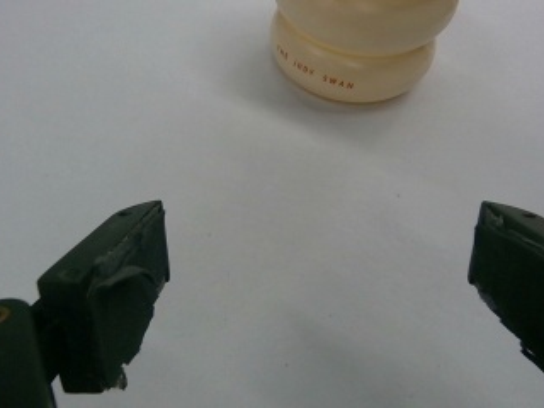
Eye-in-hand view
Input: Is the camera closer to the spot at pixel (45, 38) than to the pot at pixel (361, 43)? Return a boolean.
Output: False
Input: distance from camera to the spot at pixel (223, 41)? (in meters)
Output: 0.254
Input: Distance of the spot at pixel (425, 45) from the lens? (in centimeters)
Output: 20.0
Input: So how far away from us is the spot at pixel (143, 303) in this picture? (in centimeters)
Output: 8.0
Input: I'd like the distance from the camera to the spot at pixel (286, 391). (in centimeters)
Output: 13.8
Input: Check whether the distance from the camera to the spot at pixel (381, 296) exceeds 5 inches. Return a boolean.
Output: True
